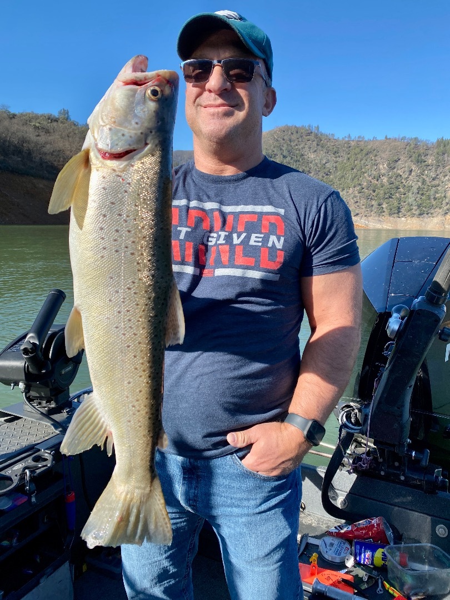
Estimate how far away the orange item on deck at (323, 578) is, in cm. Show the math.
Edges: (300, 575), (353, 580)
Physical size ≈ 32.4 cm
Size in the image = √((353 − 300)² + (580 − 575)²) = 53 px
Focal length ≈ 440 px
Distance from the camera = focal length × physical size / size in the image = 440 × 32.4 / 53 = 269.0 cm
